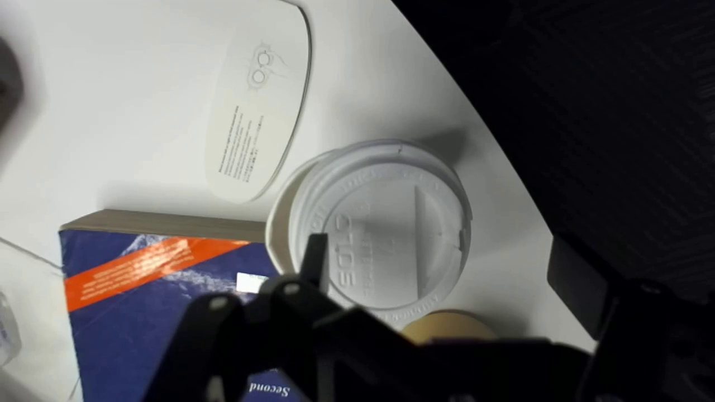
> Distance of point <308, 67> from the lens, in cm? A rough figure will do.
29 centimeters
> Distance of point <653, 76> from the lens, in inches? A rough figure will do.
40 inches
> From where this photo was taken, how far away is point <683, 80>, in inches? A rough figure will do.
40 inches
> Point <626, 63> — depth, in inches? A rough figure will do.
40 inches
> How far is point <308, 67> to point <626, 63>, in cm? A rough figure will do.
104 centimeters
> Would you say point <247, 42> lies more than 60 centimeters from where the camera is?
no
